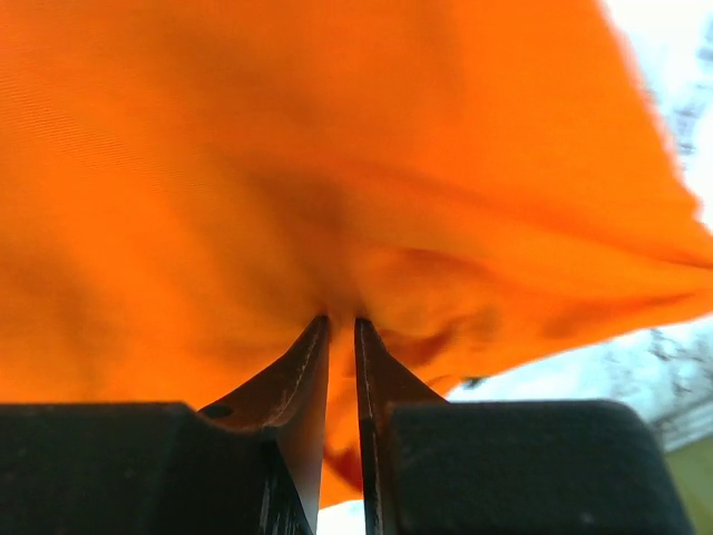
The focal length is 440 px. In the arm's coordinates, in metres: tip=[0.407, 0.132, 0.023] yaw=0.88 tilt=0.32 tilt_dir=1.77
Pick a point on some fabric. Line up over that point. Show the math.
Fabric: at (335, 201)
Going straight down, the gripper lands at: (341, 327)
Offset right in the image ≈ 0.000 m
Offset up in the image ≈ 0.048 m
Image right, in the arm's axes = (cos(yaw), sin(yaw)) = (cos(0.88), sin(0.88)) = (0.637, 0.771)
Image up, in the arm's axes = (-sin(yaw), cos(yaw)) = (-0.771, 0.637)
Move = offset right * image right + offset up * image up = 0.000 * (0.637, 0.771) + 0.048 * (-0.771, 0.637) = (-0.037, 0.031) m
Target = tip + move = (0.407, 0.132) + (-0.037, 0.031) = (0.370, 0.163) m
Length of the move = sqrt((-0.037)^2 + 0.031^2) = 0.048 m
Lined up before the move (within 0.02 m)? 0.048 >= 0.02, so no
